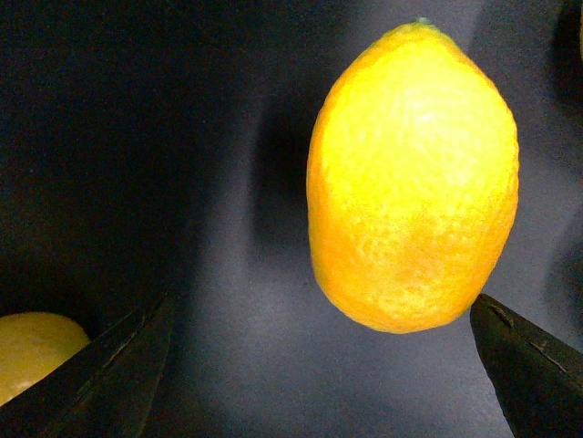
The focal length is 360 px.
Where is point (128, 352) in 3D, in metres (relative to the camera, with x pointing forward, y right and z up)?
(0.075, -0.034, -0.027)

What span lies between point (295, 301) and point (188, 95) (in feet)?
0.321

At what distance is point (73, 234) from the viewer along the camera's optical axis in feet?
0.566

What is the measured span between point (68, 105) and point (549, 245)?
209mm

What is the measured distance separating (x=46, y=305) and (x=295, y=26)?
176 millimetres

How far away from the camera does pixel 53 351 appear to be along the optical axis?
14.1cm

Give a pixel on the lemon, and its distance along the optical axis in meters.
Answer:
(415, 178), 0.080 meters

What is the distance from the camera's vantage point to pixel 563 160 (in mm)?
130

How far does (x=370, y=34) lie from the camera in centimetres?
13.0

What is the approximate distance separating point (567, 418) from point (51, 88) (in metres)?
0.207

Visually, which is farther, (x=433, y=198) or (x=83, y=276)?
(x=83, y=276)

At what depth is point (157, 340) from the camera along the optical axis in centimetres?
8.8

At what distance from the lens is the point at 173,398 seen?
0.591 ft

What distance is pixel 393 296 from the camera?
8.9 centimetres

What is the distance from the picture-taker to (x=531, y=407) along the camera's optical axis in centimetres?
7.7

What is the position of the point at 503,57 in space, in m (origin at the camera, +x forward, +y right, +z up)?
(0.125, 0.073, 0.057)

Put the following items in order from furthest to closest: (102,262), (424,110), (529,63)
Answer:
(102,262) → (529,63) → (424,110)

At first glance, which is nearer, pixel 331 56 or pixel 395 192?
pixel 395 192
